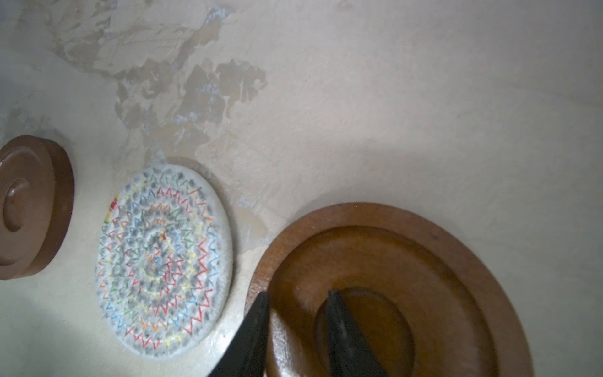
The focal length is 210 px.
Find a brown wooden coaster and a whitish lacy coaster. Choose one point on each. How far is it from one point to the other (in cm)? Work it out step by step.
Brown wooden coaster: pixel (432, 310), depth ≈ 8.2 cm
Whitish lacy coaster: pixel (164, 266), depth ≈ 12.6 cm
Gap across the image ≈ 13.1 cm
Depth gap = 12.6 - 8.2 = 4.4 cm
Straight-line distance = √(gap across the image² + depth gap²) = √(13.1² + 4.4²) = 13.8 cm
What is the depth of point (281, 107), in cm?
12.1
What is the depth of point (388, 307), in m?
0.088
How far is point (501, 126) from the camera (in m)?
0.090
